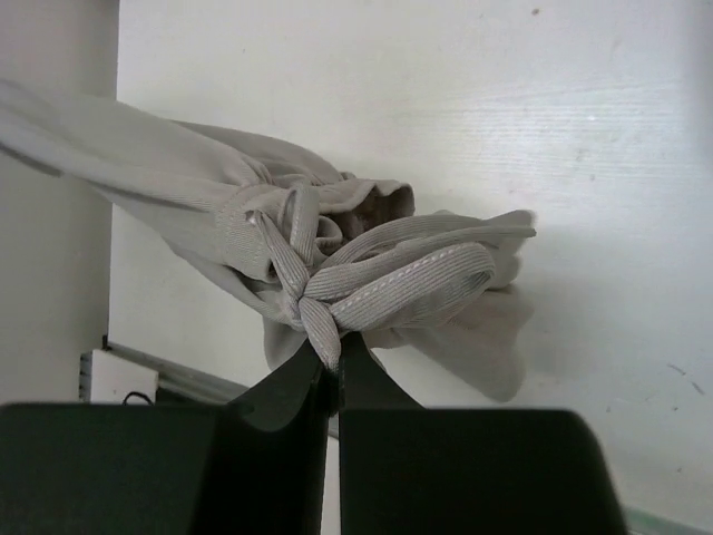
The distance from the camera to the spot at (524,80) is 44.2 cm.
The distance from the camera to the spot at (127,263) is 79.0 cm.
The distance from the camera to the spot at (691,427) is 38.8 cm.
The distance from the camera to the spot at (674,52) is 38.0 cm.
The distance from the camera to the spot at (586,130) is 41.7 cm.
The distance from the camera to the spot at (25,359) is 76.3 cm.
